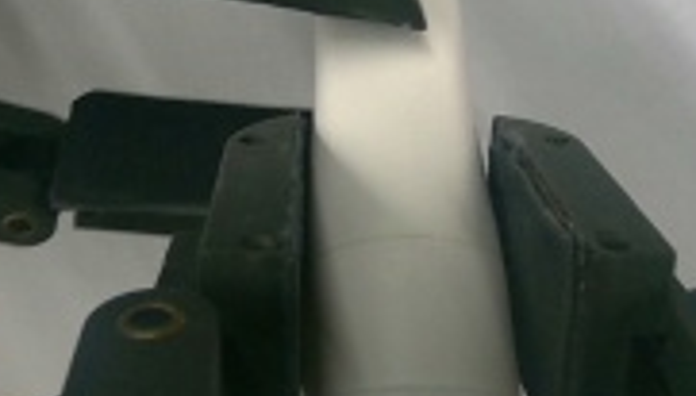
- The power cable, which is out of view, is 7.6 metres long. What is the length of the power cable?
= 7.6 metres
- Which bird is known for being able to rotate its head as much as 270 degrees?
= The owl
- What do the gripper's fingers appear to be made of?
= They appear to be made of dark plastic or a similar rigid material.
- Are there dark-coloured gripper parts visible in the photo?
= Yes, there are.
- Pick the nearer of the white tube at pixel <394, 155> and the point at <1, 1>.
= white tube at pixel <394, 155>
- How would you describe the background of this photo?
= A plain, pale grey surface
